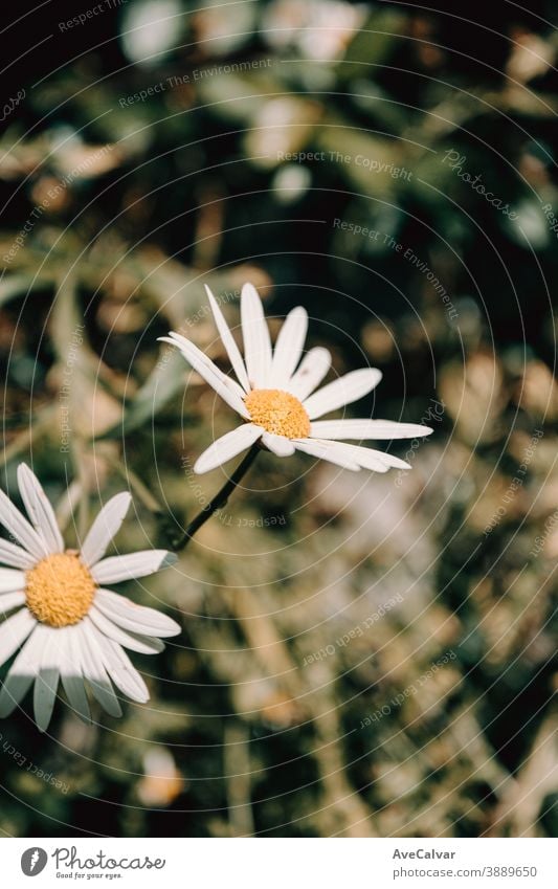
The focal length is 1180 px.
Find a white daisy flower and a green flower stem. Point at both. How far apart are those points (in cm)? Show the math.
White daisy flower: pixel (288, 395), depth ≈ 18.8 cm
Green flower stem: pixel (217, 499), depth ≈ 17.8 cm
Difference across the image ≈ 1.9 cm
Depth difference = 18.8 - 17.8 = 1.0 cm
Distance = √(difference across the image² + depth difference²) = √(1.9² + 1.0²) = 2.1 cm
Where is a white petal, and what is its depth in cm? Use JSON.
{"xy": [366, 429], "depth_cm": 19.0}
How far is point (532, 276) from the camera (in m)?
0.239
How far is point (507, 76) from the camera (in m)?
0.237
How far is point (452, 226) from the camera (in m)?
0.232
